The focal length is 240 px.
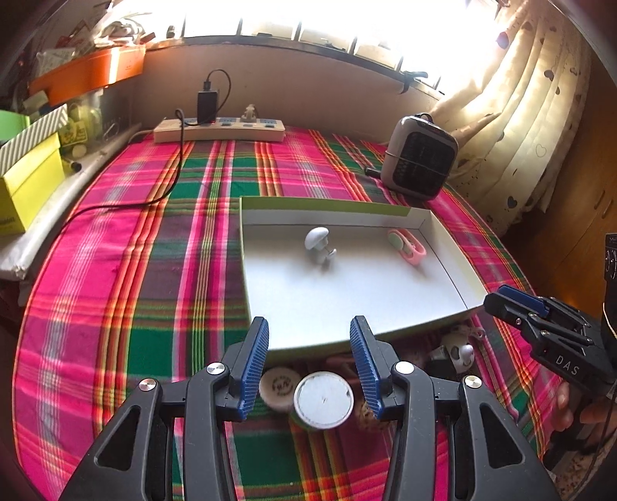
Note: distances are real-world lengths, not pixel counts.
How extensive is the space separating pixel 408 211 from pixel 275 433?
0.896ft

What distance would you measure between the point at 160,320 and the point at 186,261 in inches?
2.40

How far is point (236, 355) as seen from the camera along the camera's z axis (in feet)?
0.284

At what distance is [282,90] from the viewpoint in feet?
1.504

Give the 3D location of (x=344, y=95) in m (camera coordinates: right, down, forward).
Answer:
(0.091, -0.418, 0.485)

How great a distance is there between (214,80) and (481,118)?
68.1cm

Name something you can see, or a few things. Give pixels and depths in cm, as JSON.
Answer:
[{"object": "flat white box", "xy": [347, 298], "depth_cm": 20.2}, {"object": "pink clip", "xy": [407, 247], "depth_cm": 25.0}, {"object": "small white mushroom toy", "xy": [319, 245], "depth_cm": 22.0}, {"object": "round white lid", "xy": [323, 399], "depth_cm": 11.5}, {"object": "power strip", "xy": [220, 129], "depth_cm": 36.0}, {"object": "table", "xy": [116, 239], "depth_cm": 18.4}]

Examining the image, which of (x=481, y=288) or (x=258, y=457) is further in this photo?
(x=481, y=288)

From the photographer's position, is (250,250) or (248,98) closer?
(250,250)

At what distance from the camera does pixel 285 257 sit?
0.217m

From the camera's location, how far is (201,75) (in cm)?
38.3

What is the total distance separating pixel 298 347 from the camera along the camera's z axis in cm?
12.7

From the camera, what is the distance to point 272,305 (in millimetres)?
181

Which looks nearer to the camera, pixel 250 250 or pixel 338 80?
pixel 250 250

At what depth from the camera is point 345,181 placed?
13.84 inches

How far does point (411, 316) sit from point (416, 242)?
96 mm

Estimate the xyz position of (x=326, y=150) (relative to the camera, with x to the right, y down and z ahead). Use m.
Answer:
(0.036, -0.222, 0.435)

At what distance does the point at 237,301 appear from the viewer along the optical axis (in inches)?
7.04
